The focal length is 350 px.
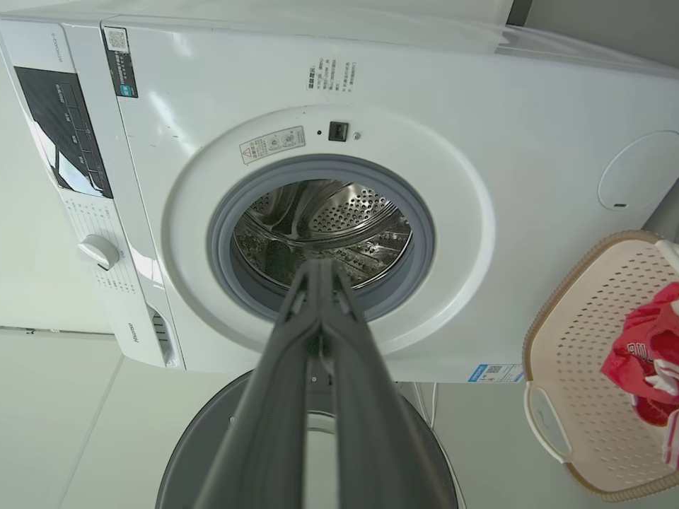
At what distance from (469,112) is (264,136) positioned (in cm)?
23.4

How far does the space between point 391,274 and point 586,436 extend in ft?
1.19

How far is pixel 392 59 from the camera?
352 mm

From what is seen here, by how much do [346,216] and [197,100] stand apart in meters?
0.62

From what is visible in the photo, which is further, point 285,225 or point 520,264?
point 285,225

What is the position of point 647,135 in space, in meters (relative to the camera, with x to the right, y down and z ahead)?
(0.368, -0.143, 0.430)

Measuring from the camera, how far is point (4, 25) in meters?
0.32

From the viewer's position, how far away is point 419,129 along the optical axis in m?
0.41

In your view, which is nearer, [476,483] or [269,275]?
[269,275]

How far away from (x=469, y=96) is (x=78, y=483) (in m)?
1.62

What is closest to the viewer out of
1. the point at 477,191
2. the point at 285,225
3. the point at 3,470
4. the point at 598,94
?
the point at 598,94

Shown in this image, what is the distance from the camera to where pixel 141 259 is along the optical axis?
0.51 meters

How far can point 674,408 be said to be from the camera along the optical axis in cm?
46.2

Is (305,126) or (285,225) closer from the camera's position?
(305,126)

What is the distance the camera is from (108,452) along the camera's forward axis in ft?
4.04

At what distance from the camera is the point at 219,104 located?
367mm

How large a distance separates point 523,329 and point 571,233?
21.3 centimetres

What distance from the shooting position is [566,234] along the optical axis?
1.699ft

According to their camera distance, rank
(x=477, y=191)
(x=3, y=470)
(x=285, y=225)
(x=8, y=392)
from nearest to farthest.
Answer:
(x=477, y=191) < (x=285, y=225) < (x=3, y=470) < (x=8, y=392)

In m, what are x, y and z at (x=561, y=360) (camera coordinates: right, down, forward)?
(0.352, 0.169, 0.576)

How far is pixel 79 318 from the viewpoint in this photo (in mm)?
1715

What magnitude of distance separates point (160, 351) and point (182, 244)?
0.873 ft

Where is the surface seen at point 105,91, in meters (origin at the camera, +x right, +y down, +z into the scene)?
(-0.255, -0.178, 0.359)
